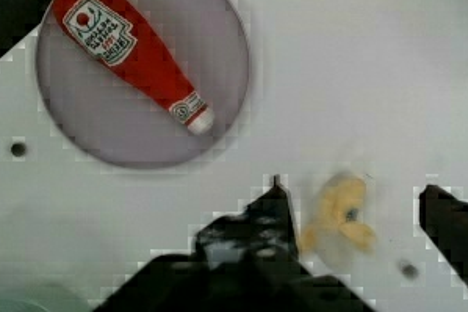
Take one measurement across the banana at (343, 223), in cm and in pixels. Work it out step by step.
Real size ≈ 11.0 cm
Endpoints: (326, 263), (363, 178)
Apparent size = √((363 − 326)² + (263 − 178)²) = 93 px
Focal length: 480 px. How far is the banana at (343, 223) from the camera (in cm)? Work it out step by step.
Distance from the camera = focal length × real size / apparent size = 480 × 11.0 / 93 = 56.8 cm
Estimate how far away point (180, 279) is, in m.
0.097
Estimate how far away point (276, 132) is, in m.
0.577
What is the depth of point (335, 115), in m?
0.581
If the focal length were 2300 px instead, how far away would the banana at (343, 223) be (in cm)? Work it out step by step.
Distance from the camera = focal length × real size / apparent size = 2300 × 11.0 / 93 = 272.0 cm
